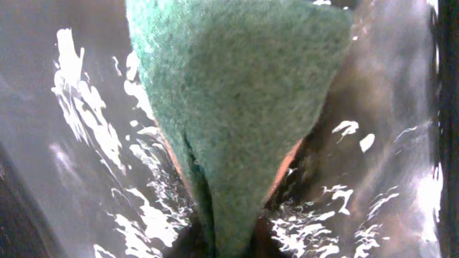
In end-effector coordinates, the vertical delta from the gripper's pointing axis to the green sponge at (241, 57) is 6.1 centimetres up.
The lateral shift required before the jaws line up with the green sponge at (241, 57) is 0.4 centimetres to the right.
